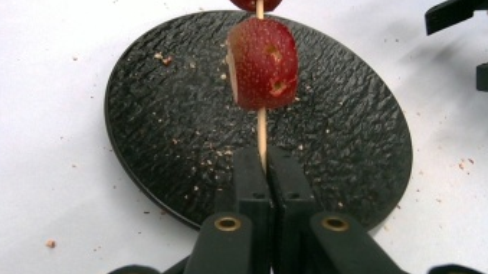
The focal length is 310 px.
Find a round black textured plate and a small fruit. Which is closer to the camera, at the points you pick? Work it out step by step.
Round black textured plate: pixel (179, 126), depth: about 20.4 cm
Small fruit: pixel (261, 46), depth: about 9.4 cm
Depths: 9.4 < 20.4
Closer to the camera: small fruit
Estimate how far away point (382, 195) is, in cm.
18.9
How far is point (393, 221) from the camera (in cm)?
20.4
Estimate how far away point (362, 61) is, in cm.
26.0
